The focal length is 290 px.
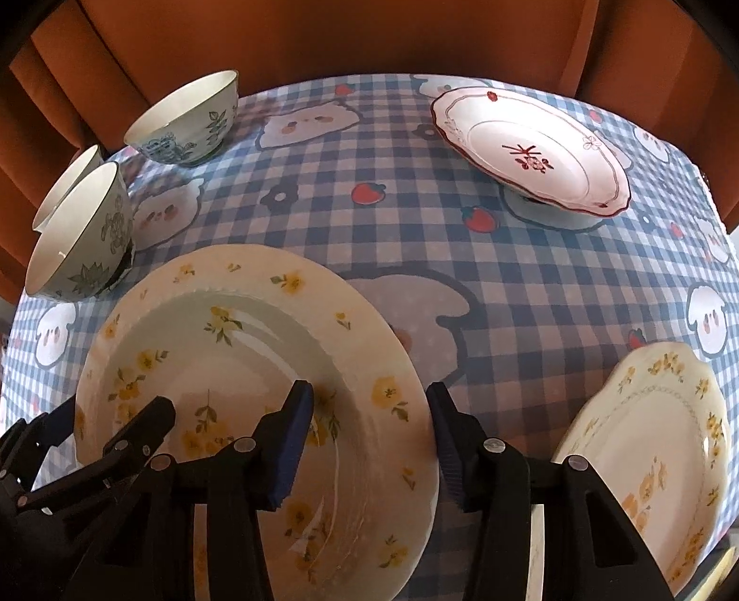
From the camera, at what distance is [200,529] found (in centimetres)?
9.4

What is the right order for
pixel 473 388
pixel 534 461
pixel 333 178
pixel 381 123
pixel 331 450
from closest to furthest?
1. pixel 534 461
2. pixel 331 450
3. pixel 473 388
4. pixel 333 178
5. pixel 381 123

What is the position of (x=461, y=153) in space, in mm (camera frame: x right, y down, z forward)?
(58, -94, 161)

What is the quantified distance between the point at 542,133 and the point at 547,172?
68mm

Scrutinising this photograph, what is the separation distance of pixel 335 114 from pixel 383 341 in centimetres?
24.8

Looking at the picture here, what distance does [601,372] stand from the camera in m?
0.128

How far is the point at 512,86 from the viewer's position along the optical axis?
0.851 ft

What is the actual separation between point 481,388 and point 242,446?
11.1cm

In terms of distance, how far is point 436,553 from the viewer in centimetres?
9.8

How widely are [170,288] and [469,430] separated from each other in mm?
151

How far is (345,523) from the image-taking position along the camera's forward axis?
0.288ft

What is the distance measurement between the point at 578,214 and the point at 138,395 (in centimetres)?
32.6

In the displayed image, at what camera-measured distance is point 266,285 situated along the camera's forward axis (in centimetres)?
12.3

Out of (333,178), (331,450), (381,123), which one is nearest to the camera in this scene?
(331,450)

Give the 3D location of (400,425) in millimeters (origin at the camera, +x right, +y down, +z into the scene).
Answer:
(11, 43, 95)

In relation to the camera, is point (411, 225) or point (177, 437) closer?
point (177, 437)

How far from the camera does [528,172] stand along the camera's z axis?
19.1 cm

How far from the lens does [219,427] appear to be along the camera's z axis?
12.2cm

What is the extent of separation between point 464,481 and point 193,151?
0.959 feet

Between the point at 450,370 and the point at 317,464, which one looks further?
the point at 450,370

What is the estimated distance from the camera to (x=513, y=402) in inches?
5.03

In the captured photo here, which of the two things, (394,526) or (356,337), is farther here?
(356,337)

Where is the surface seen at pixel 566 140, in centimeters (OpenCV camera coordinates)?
(18.8, -15.7, 20.2)
